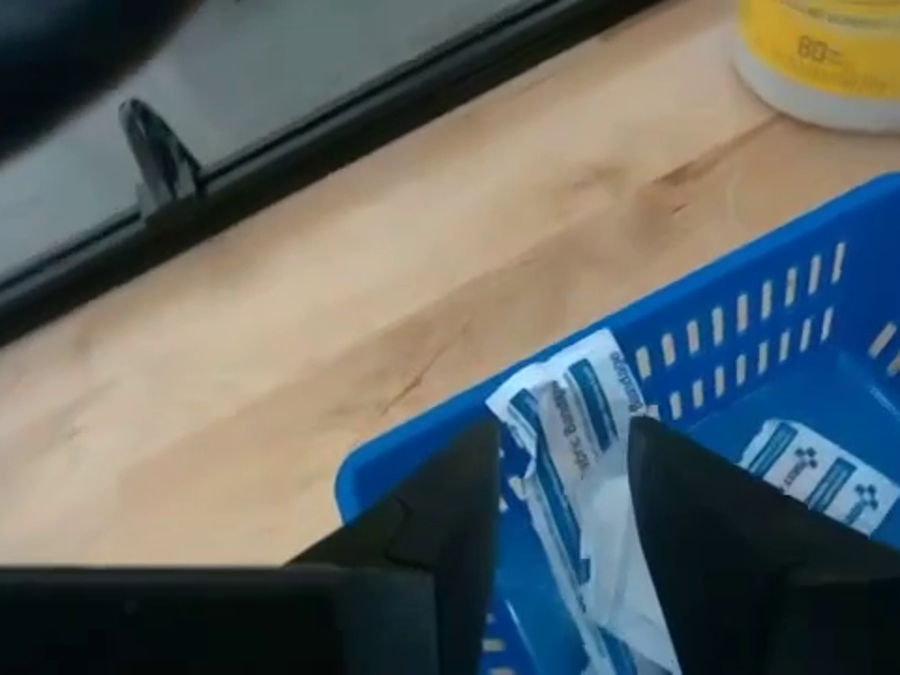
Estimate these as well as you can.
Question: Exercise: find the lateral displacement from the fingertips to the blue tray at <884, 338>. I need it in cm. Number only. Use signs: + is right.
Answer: 9.3

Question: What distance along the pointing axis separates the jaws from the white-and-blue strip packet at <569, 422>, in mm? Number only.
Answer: 28

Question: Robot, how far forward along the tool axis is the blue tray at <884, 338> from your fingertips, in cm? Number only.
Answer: 6.1

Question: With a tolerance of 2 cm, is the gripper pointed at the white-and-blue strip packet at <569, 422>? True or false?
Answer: True.

